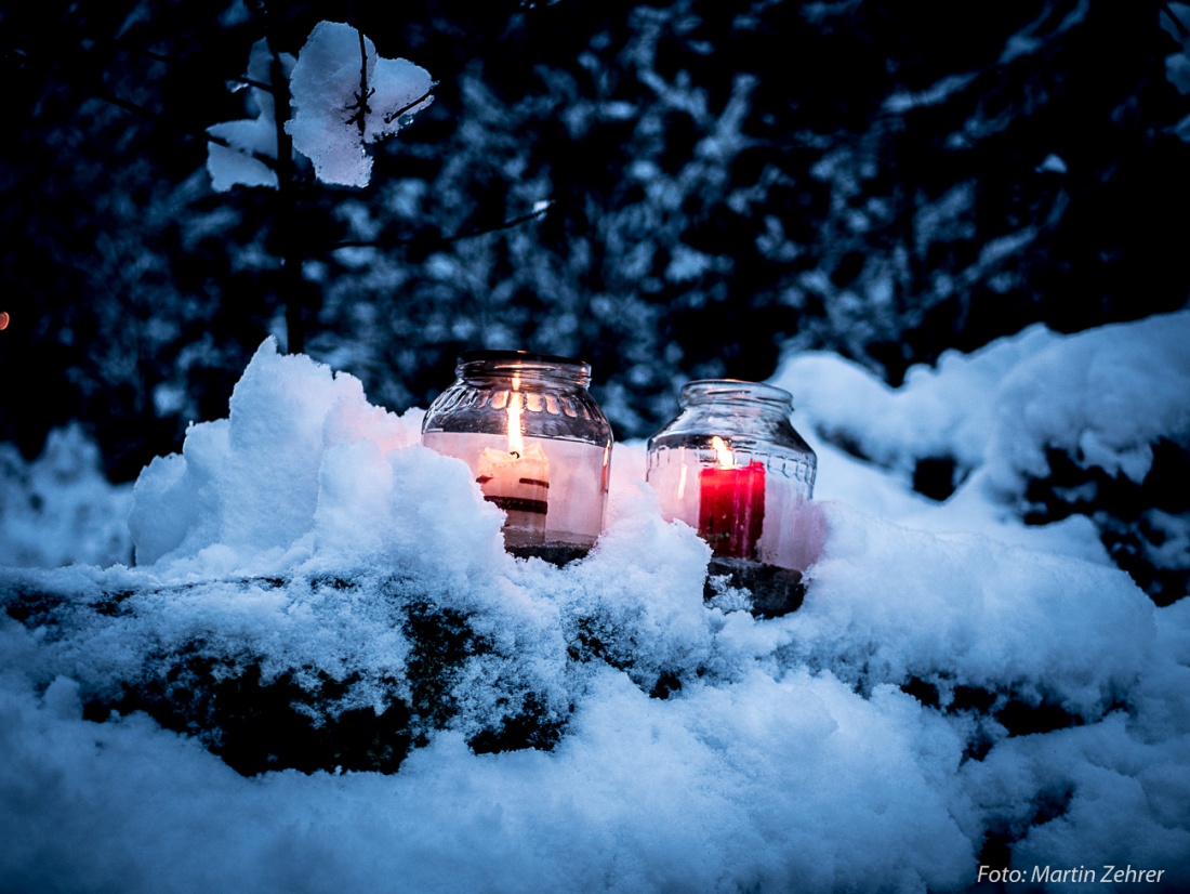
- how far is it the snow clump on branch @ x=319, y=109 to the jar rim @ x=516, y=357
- The vector from the snow clump on branch @ x=319, y=109 to the jar rim @ x=516, y=357 has a length of 16.1 centimeters.
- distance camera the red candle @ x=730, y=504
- The camera sees the red candle @ x=730, y=504 at a depth of 54.4 centimeters.
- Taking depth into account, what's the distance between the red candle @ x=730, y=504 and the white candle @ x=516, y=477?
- Measured in 3D, the distance from the red candle @ x=730, y=504 to the white candle @ x=516, y=477 is 12.7 centimeters.
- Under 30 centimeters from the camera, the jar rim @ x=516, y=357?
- no
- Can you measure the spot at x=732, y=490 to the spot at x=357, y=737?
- The spot at x=357, y=737 lies at a distance from the spot at x=732, y=490 of about 24.7 centimeters.
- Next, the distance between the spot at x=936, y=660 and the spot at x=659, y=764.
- The spot at x=659, y=764 lies at a distance from the spot at x=936, y=660 of about 18.1 centimeters.
